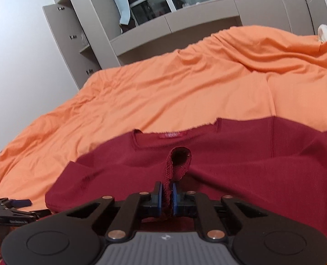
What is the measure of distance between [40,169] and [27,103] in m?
1.35

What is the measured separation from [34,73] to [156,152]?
1920 millimetres

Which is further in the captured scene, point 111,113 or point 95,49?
point 95,49

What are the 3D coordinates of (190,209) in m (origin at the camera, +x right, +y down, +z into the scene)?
(0.015, 0.043, 0.087)

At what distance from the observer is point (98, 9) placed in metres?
1.51

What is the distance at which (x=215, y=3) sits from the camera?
1146mm

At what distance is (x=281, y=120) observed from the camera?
0.714 ft

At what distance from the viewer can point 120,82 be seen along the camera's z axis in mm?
1074

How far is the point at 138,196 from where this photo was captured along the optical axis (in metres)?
0.09

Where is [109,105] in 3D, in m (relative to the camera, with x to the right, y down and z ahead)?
(-0.271, -0.137, 0.816)

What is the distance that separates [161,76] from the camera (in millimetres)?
750

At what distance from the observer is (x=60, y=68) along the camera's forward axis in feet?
5.47

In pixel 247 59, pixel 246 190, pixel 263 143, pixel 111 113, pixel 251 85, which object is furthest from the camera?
pixel 111 113

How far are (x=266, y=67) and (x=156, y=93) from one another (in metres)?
0.41

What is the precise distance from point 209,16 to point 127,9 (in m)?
1.08

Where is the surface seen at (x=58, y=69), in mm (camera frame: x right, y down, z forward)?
(-1256, -782, 1642)

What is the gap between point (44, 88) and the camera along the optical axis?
1507mm

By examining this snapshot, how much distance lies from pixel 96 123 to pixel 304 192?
2.193 ft

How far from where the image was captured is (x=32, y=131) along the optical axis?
2.425 ft

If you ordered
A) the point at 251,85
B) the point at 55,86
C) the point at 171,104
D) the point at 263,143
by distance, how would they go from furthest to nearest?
the point at 55,86, the point at 171,104, the point at 251,85, the point at 263,143

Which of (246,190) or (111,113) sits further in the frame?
(111,113)

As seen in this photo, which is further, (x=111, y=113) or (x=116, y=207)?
(x=111, y=113)

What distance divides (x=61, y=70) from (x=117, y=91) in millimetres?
1319
